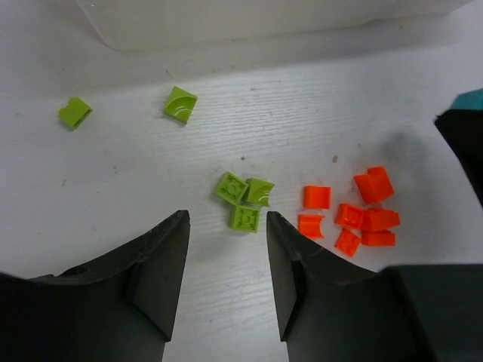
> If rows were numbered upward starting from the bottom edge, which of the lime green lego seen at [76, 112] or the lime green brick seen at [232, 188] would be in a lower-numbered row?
the lime green brick
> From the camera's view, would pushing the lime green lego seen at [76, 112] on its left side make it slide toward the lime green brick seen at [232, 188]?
yes
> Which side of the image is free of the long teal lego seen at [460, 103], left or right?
left
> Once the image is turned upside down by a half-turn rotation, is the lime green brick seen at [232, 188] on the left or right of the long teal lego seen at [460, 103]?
right
